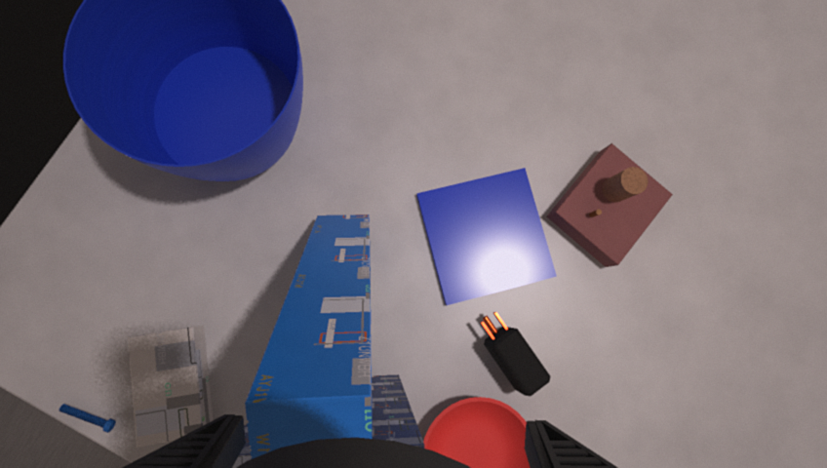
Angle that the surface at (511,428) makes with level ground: 46°
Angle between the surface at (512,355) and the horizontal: 0°
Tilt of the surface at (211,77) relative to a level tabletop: 0°
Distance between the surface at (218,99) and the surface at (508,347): 11.9 inches
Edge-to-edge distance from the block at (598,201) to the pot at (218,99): 8.4 inches
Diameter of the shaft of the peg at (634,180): 0.8 inches
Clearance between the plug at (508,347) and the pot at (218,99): 7.8 inches
